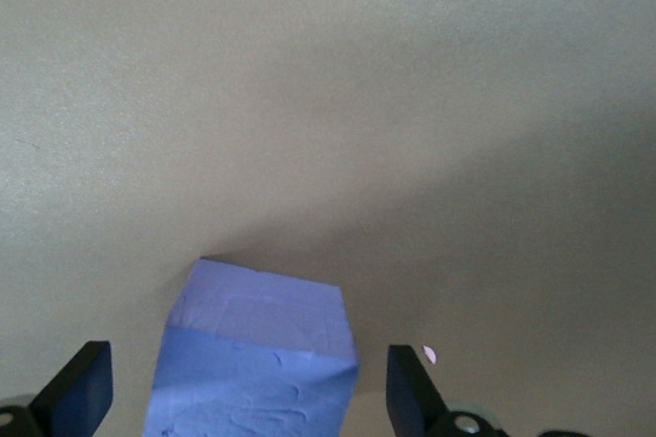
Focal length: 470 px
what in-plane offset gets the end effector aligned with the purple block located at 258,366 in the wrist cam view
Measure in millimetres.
Right: 4 mm and up: 11 mm.
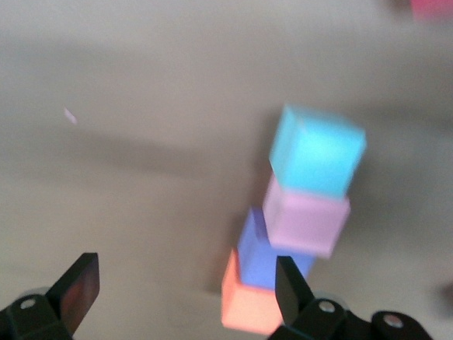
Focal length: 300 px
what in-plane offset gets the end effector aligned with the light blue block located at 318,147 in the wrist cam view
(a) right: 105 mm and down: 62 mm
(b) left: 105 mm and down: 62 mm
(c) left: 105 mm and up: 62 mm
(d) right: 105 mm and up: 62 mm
(d)
